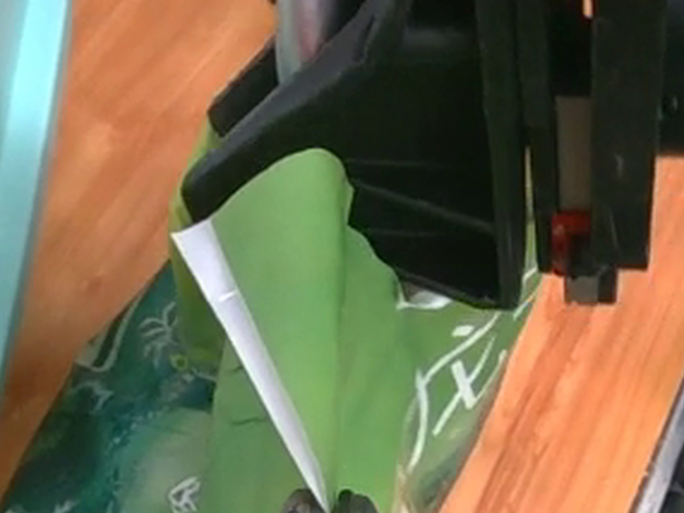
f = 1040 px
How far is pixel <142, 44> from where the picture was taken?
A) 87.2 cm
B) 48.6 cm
B) 48.6 cm
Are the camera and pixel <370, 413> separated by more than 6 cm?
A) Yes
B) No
A) Yes
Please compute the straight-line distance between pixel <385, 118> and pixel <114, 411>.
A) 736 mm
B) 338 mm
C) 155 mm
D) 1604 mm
C) 155 mm
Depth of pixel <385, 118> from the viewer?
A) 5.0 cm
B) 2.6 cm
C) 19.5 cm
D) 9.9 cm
C) 19.5 cm
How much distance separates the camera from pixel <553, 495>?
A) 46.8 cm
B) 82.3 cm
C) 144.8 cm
A) 46.8 cm
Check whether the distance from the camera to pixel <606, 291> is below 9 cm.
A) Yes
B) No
B) No
